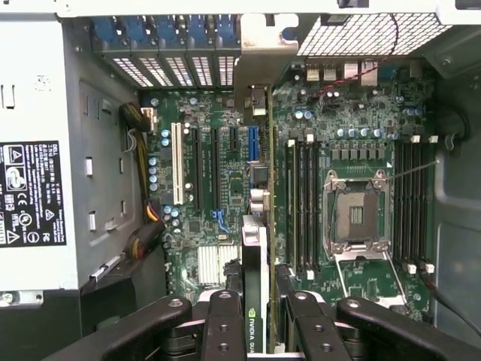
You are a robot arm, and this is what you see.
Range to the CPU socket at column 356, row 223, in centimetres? about 33.3cm
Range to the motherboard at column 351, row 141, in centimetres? about 32.8cm
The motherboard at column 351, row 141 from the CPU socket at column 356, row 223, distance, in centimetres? about 9.3cm
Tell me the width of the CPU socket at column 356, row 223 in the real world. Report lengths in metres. about 0.077m
